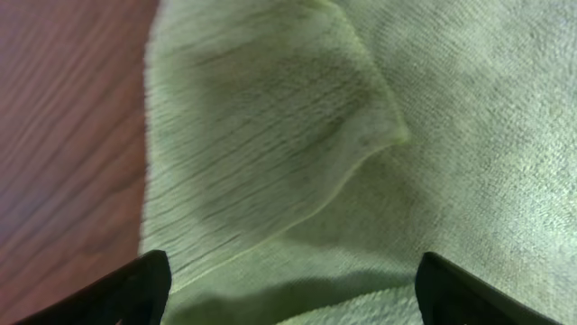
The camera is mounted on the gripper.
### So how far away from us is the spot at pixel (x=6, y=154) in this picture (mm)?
Roughly 171 mm.

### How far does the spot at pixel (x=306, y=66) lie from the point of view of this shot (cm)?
It's about 12.6 cm away.

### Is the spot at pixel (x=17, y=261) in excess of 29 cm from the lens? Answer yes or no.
no

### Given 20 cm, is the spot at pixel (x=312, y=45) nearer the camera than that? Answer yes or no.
yes

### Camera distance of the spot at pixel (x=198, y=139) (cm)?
Approximately 14.0 cm.

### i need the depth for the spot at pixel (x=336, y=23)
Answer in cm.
Somewhere near 12.1 cm.

